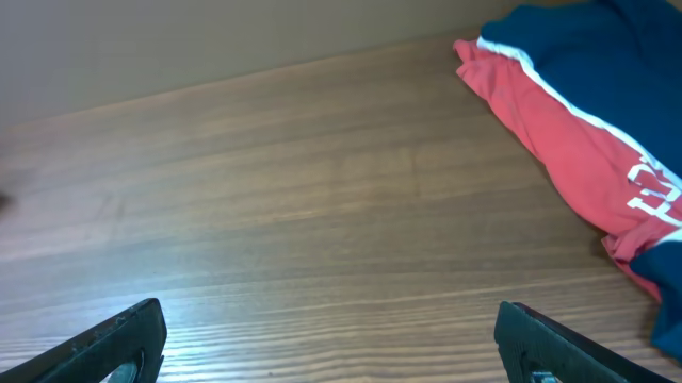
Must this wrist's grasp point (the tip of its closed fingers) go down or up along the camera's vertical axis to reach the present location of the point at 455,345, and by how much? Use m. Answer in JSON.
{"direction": "down", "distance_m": 0.109}

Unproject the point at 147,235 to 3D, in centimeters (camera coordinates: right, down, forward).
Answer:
(-26.4, 6.3, 47.8)

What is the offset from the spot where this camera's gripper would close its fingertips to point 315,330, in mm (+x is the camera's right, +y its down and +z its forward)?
(-22, 108, 256)

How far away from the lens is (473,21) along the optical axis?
650 millimetres

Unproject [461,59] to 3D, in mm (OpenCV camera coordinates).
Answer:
(216, -229, 598)

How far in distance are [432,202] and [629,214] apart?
0.647ft

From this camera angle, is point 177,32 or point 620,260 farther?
point 177,32

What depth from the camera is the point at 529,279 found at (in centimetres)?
34.3

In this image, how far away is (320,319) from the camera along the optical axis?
358 mm

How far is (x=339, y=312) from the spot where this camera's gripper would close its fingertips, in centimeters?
27.9

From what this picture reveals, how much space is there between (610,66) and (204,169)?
599mm

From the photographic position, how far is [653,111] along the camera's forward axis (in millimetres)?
403

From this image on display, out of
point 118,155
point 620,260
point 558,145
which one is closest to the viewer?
point 620,260

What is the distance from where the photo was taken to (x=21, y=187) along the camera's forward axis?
61.0 centimetres

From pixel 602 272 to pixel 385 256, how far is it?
0.212 meters

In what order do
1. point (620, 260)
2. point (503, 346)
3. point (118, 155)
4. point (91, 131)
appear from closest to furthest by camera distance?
point (503, 346) → point (620, 260) → point (118, 155) → point (91, 131)

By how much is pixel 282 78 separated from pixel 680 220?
60.8 cm

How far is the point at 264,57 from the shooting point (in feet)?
2.244

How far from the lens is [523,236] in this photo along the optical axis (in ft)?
1.221

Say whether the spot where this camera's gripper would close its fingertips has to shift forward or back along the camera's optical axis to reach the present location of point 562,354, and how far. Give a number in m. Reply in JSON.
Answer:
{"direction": "back", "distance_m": 0.025}

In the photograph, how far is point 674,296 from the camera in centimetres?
29.2

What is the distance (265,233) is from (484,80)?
0.401 m

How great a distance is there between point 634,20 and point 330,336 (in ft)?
1.912

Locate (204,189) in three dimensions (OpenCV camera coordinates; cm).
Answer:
(-19.9, -0.1, 51.4)

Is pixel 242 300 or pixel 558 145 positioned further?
pixel 558 145

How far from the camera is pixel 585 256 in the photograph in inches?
13.60

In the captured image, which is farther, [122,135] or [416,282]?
[122,135]
